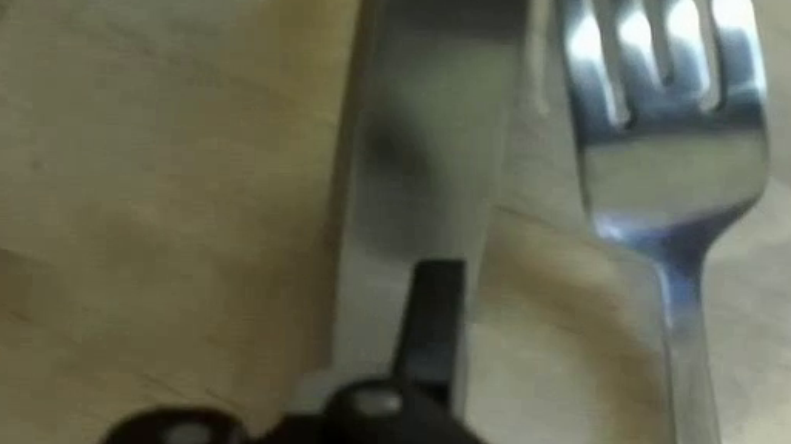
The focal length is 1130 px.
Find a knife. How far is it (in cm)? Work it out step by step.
Location: (438, 48)
Endpoints: (360, 7), (526, 35)
Size in the image = √((526 - 360)² + (35 - 7)²) = 168 px
Actual size ≈ 2.3 cm
Distance from the camera = focal length · actual size / size in the image = 1130 · 2.3 / 168 = 15.5 cm
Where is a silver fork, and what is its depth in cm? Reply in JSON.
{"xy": [673, 165], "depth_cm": 15.8}
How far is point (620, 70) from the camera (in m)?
0.152
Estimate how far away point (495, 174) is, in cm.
16.9
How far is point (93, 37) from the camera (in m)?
0.154
